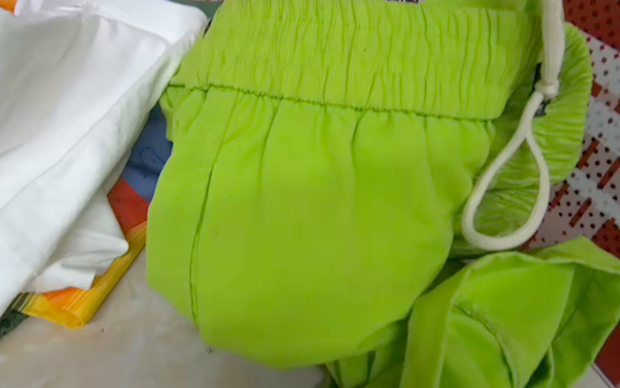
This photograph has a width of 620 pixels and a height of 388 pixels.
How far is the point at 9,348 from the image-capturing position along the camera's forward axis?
0.213 m

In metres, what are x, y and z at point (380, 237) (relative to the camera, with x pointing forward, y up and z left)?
(0.195, -0.018, -0.028)

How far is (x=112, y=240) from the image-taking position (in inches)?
9.47

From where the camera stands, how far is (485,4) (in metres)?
0.227

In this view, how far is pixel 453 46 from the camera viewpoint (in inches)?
8.41

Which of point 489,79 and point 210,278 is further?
point 489,79

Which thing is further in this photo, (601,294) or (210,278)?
(601,294)

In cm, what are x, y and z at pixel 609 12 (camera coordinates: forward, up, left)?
(30.0, 9.8, -17.0)

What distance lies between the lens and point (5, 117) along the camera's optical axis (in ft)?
0.647

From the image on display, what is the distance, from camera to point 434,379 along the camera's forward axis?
6.73 inches

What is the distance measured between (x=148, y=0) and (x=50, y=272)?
17.5cm

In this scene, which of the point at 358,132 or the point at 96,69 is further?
the point at 96,69

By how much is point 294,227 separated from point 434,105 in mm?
82

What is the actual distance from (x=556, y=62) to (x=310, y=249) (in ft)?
0.435

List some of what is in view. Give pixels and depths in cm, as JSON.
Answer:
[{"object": "lime-green garment", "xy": [310, 207], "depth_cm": 19.0}]

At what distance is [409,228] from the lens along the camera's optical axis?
7.88 inches

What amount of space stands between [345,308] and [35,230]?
15.5 cm

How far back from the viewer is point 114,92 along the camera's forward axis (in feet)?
0.792
